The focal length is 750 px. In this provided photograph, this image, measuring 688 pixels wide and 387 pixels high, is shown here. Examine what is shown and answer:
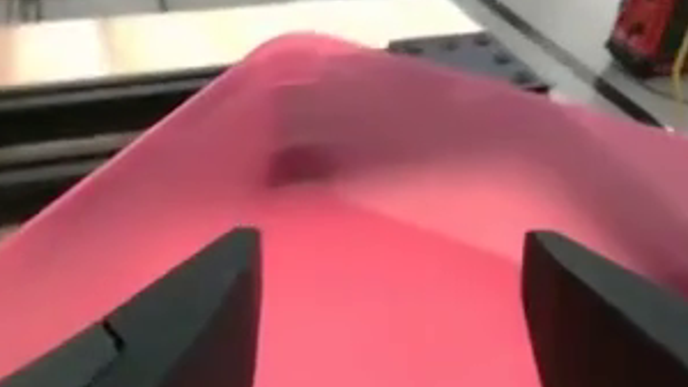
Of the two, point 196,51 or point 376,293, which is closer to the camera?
point 376,293

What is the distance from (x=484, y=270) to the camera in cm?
27.8

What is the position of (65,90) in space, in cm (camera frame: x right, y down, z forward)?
(-12.5, -4.6, 32.7)

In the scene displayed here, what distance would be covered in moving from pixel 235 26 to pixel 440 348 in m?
0.26

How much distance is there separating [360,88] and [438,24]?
6.77 inches

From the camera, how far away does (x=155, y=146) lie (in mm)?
232

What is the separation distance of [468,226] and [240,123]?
9.6 centimetres

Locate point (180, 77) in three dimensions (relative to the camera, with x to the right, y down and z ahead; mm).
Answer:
(-77, -55, 342)

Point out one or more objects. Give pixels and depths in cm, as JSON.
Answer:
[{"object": "red bin", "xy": [684, 210], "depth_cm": 24.6}]

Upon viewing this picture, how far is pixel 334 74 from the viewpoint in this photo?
0.29 meters

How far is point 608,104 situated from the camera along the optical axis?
6.799ft

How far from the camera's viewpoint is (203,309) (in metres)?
0.08

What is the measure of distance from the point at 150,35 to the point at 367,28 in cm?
12.6

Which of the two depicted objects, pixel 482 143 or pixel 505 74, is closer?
pixel 482 143

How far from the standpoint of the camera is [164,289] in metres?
0.08

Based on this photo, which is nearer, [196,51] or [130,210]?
[130,210]

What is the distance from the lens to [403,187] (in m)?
0.30

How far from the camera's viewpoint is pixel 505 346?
9.82 inches
